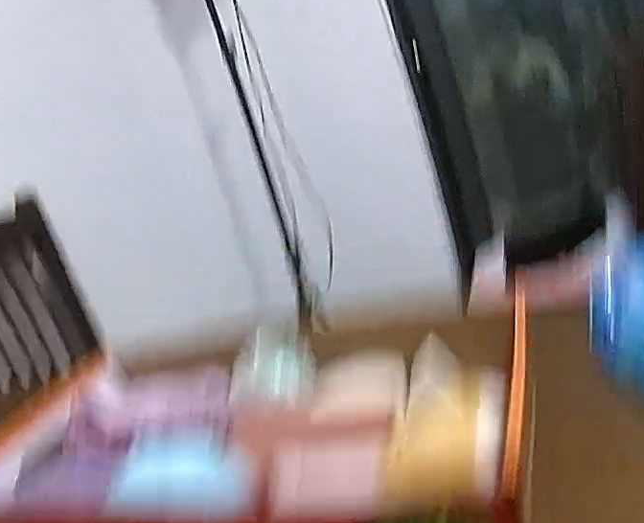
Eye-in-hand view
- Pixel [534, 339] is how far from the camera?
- 543 millimetres.
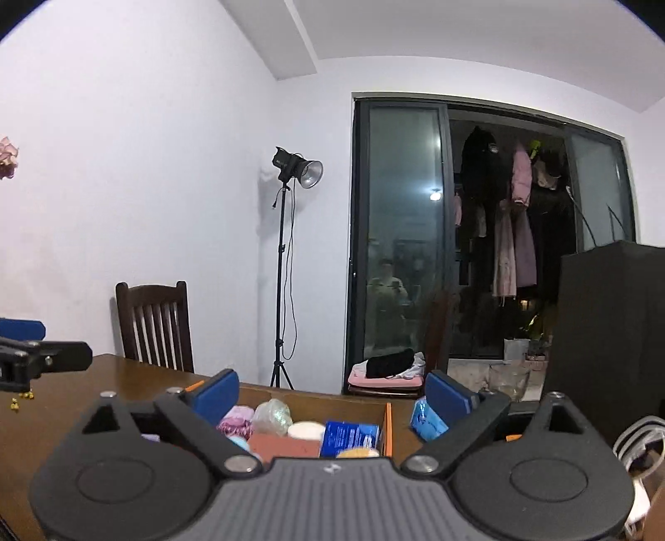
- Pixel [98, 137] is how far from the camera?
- 655 millimetres.
